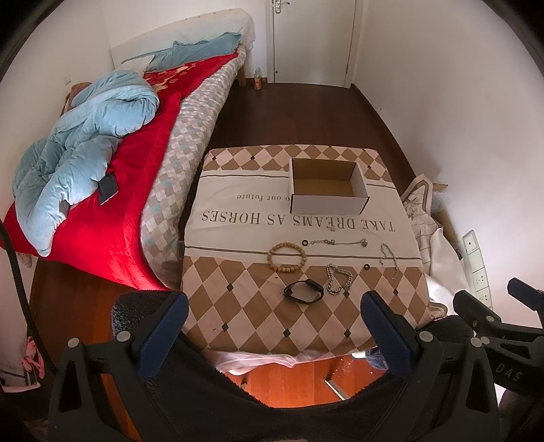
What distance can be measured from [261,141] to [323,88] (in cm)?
122.5

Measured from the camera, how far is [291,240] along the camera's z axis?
464 mm

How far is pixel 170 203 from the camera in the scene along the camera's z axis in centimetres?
52.7

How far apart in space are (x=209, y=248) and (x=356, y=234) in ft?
1.119

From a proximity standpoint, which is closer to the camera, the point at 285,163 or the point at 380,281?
the point at 380,281

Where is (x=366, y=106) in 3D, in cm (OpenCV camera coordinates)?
(90.2, -120.6, 162.8)

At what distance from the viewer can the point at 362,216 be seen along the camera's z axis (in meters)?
0.493

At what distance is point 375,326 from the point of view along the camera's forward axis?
0.092 m

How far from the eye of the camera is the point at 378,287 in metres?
0.404

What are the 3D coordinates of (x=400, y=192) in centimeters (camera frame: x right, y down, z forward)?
(79.6, -23.6, 111.7)

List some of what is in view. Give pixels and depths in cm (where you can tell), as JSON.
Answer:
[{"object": "cloth-covered table", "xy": [238, 316], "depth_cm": 38.2}, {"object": "bed", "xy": [102, 204], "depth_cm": 45.2}, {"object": "beaded bracelet", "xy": [286, 257]}, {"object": "open cardboard box", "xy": [328, 190]}, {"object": "watch band", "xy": [303, 291]}]

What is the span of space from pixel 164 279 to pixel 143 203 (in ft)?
0.740

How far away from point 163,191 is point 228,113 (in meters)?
1.354

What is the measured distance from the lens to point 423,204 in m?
0.811

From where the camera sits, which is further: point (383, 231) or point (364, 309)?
point (383, 231)

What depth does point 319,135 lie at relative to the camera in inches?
54.11

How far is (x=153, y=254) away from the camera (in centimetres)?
47.6
